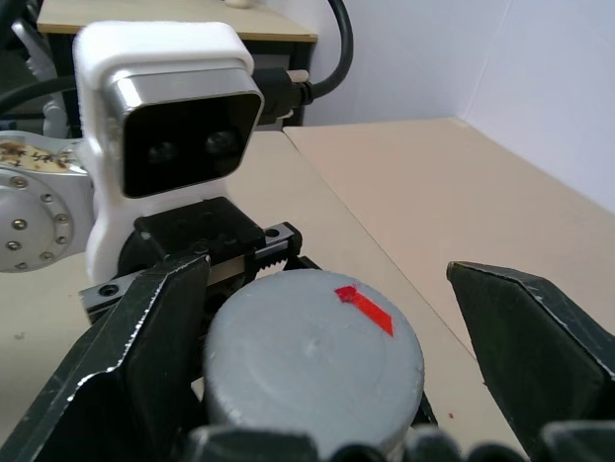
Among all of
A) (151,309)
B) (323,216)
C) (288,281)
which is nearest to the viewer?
(151,309)

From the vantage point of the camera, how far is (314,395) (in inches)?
2.86

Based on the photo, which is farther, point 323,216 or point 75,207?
point 323,216

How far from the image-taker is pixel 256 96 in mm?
111

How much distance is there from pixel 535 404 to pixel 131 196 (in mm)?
113

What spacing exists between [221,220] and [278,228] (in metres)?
0.03

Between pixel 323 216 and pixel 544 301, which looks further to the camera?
pixel 323 216

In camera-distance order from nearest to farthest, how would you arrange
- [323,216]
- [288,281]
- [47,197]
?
1. [288,281]
2. [47,197]
3. [323,216]

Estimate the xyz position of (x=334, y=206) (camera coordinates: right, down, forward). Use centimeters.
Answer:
(3.3, -3.0, 48.2)

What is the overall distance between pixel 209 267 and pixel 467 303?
0.06 metres

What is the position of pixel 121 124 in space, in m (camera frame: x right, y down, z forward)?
(-0.045, -0.026, 0.093)

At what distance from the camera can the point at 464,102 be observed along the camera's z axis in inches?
30.22

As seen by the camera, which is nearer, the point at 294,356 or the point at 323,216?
the point at 294,356

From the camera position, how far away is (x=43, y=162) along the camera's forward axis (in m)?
0.16

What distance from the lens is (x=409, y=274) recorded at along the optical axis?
15.67 inches

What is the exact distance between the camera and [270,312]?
86mm

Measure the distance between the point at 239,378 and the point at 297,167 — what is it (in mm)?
484

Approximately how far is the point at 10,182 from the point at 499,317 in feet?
0.58

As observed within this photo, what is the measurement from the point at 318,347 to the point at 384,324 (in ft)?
0.05

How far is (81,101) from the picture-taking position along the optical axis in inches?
4.27

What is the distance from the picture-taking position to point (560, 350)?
0.213 ft

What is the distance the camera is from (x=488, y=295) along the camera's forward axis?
86 millimetres

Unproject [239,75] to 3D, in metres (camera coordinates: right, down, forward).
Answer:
(-0.019, -0.044, 0.110)
